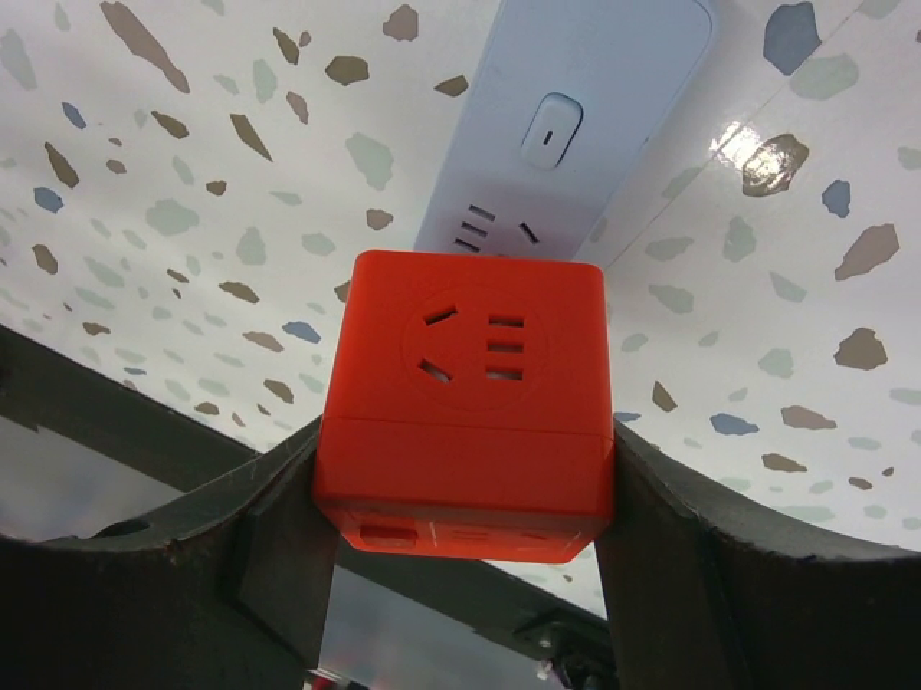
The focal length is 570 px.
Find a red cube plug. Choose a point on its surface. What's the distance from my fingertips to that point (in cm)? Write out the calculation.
Where the fingertips would meet: at (466, 421), depth ≈ 14.9 cm
Red cube plug: at (464, 388), depth ≈ 11.6 cm
Ahead = object depth - fingertip depth = 11.6 - 14.9 = -3.3 cm
Right of the fingertips ≈ 0.0 cm
Down from the fingertips ≈ -1.1 cm
Straight-line distance = sqrt(ahead^2 + right^2 + down^2) = sqrt((-3.3)^2 + 0.0^2 + (-1.1)^2) = 3.5 cm
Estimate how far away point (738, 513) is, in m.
0.080
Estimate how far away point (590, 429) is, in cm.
11.4
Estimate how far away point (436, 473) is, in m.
0.109
